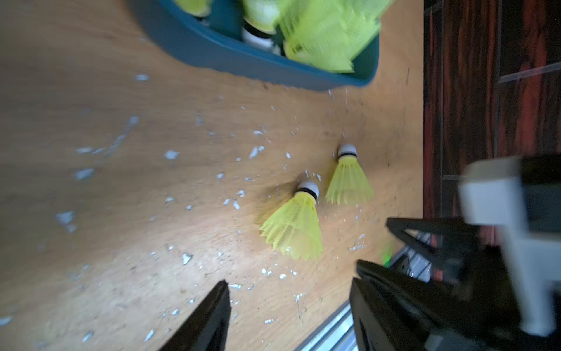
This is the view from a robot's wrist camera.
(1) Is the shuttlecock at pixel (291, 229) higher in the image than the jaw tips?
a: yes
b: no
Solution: a
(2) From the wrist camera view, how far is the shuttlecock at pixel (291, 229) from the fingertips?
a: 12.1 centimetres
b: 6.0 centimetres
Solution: a
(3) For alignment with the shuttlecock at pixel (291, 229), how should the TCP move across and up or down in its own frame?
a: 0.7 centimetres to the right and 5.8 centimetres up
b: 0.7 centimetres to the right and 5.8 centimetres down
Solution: b
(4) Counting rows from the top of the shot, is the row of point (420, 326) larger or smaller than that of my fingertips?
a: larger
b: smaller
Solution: a
